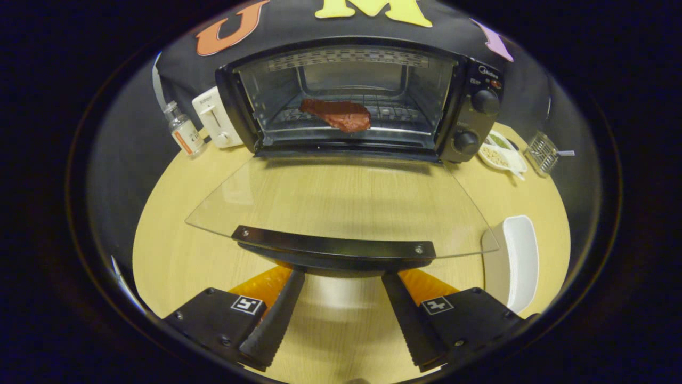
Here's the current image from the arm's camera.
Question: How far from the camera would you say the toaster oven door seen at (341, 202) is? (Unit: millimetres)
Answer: It's about 200 mm away.

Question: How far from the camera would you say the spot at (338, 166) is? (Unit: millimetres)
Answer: It's about 241 mm away.

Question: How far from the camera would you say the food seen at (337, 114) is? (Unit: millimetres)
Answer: It's about 205 mm away.

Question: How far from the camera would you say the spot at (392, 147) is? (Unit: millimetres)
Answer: It's about 214 mm away.

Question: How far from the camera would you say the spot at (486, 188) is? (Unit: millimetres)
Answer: It's about 203 mm away.

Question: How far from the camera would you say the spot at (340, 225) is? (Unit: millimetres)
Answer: It's about 180 mm away.

